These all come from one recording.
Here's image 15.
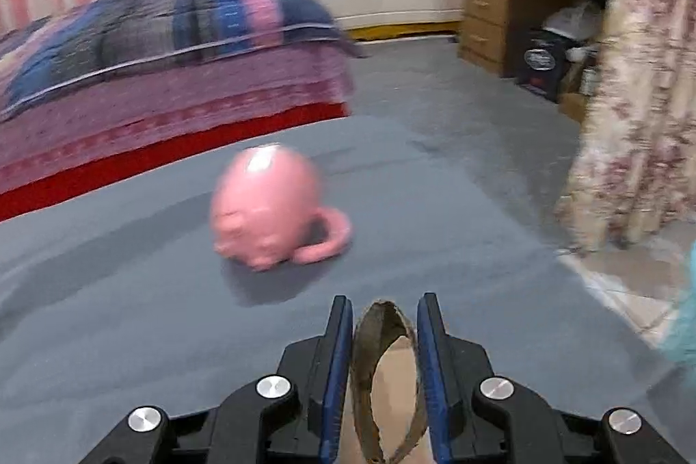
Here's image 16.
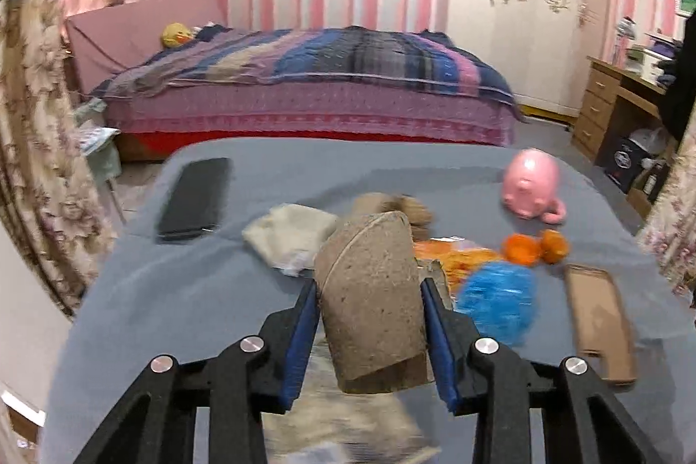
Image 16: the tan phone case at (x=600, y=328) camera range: 22.8 cm
